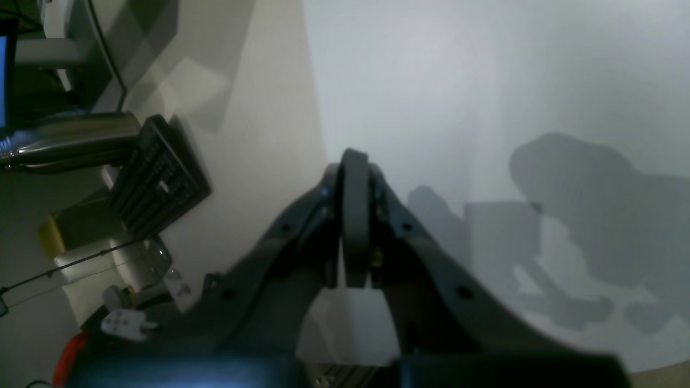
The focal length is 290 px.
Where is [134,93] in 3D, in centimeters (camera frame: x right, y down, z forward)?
(-36.3, -17.4, 48.7)

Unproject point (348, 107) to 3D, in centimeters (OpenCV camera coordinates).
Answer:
(-0.2, -7.5, 24.4)

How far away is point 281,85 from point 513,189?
21.9cm

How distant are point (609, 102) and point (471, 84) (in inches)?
2.73

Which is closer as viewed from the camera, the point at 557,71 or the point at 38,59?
the point at 557,71

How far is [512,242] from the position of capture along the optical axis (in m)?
0.198

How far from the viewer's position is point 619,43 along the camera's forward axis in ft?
0.444

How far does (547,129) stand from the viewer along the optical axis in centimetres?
16.4

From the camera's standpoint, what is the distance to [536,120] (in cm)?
16.6

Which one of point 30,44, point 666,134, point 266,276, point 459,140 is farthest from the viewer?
point 30,44

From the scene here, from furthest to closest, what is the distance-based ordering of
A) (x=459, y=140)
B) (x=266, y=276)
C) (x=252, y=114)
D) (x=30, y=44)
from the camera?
(x=30, y=44)
(x=252, y=114)
(x=459, y=140)
(x=266, y=276)

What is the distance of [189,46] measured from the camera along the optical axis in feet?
1.150

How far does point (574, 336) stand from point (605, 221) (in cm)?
8.4

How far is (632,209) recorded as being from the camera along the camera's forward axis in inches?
5.95

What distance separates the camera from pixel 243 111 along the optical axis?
32.6cm

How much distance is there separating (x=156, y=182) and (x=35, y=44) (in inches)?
15.82

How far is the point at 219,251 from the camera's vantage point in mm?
483

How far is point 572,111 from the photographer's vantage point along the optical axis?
0.154m

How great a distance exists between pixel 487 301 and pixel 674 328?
0.597ft

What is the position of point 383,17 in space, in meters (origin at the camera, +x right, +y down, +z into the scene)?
(0.022, -0.125, 0.202)

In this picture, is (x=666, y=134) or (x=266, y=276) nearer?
(x=266, y=276)

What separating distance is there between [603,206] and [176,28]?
45.8 cm

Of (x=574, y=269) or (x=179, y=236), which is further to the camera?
(x=179, y=236)
